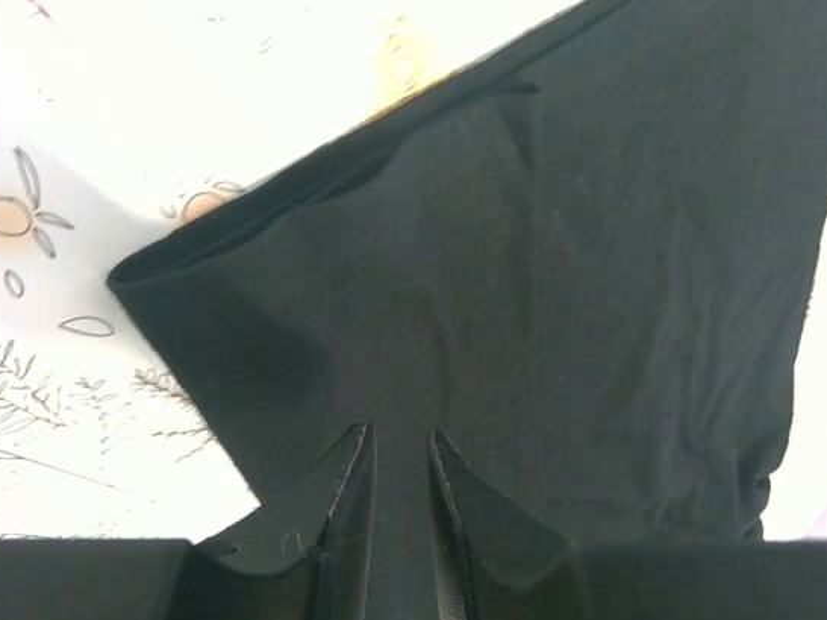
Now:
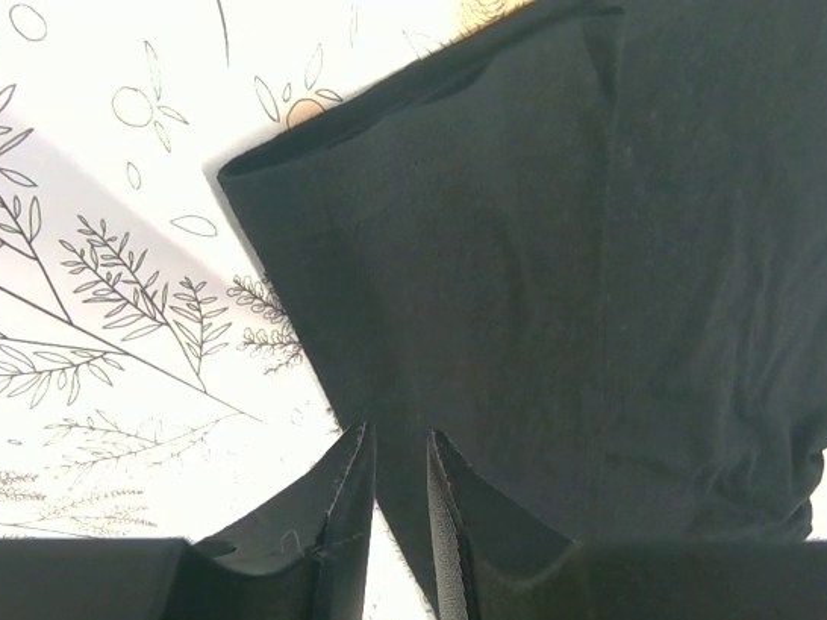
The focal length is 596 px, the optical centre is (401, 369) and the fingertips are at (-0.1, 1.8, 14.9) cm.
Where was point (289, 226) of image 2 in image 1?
[193, 318]
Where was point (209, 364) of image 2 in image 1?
[114, 458]
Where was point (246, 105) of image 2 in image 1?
[136, 204]
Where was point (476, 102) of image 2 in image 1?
[388, 184]
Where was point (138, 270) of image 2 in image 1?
[27, 376]
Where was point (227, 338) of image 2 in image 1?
[132, 432]
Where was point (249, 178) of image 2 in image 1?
[145, 276]
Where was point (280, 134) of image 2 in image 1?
[177, 229]
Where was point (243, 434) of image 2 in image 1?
[155, 521]
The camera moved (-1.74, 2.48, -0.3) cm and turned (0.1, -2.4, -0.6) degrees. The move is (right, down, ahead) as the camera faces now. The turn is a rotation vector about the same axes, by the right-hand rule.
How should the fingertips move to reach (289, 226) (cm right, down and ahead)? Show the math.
Match in image 1: (193, 318)
Lens distortion: small
Corrected for the turn = (193, 318) rotated by (-0.1, 2.4, 0.6) degrees = (221, 318)
Shift in y = 318 − 226 = 92 px
Pixels from centre = 318 − 369 = -51 px
Depth = (focal length × move down − pixels from centre × move ahead) / shift = (596 × 2.48 − (-51) × (-0.3)) / 92 = (1478.08 − 15.3) / 92 = 1462.78 / 92 = 15.9 cm
Right of the camera = (x − centre x) × depth / focal length = (289 − 401) × 15.9 / 596 = -3.0 cm
Down from the camera = (y − centre y) × depth / focal length = (226 − 369) × 15.9 / 596 = -3.8 cm
From the fingertips = (right, down, depth) − fingertips = (-3.0, -3.8, 15.9) − (-0.1, 1.8, 14.9) = (-2.9, -5.6, 1.0) cm
If I closed now, would that point be between the fingertips? no
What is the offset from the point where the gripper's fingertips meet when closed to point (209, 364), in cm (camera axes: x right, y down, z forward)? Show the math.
Match in image 1: (114, 458)
Lens distortion: small
Corrected for the turn = (114, 458) rotated by (-0.1, 2.4, 0.6) degrees = (143, 455)
Shift in y = 455 − 364 = 91 px
Pixels from centre = 455 − 369 = 86 px
Depth = (focal length × move down − pixels from centre × move ahead) / shift = (596 × 2.48 − 86 × (-0.3)) / 91 = (1478.08 − (-25.8)) / 91 = 1503.88 / 91 = 16.5 cm
Right of the camera = (x − centre x) × depth / focal length = (209 − 401) × 16.5 / 596 = -5.3 cm
Down from the camera = (y − centre y) × depth / focal length = (364 − 369) × 16.5 / 596 = -0.1 cm
From the fingertips = (right, down, depth) − fingertips = (-5.3, -0.1, 16.5) − (-0.1, 1.8, 14.9) = (-5.2, -1.9, 1.6) cm
If I closed now, would that point be between the fingertips? no
